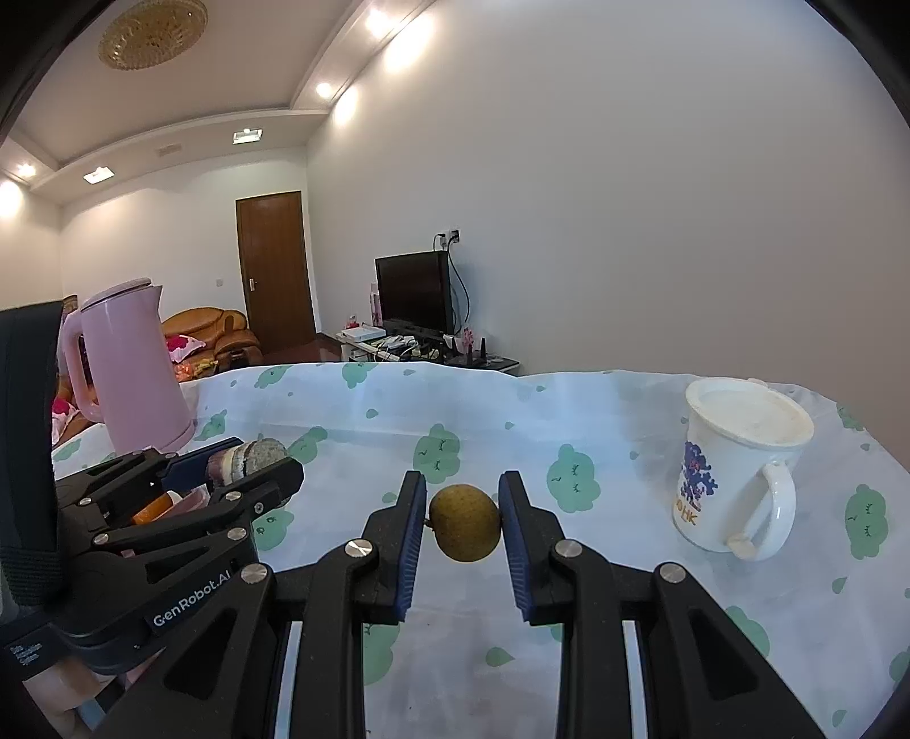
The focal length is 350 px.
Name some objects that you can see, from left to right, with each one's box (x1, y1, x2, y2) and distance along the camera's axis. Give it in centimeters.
1. brown leather sofa: [162, 307, 263, 371], 294.8 cm
2. brown wooden door: [236, 191, 316, 354], 371.9 cm
3. black flat-screen television: [376, 251, 454, 338], 192.8 cm

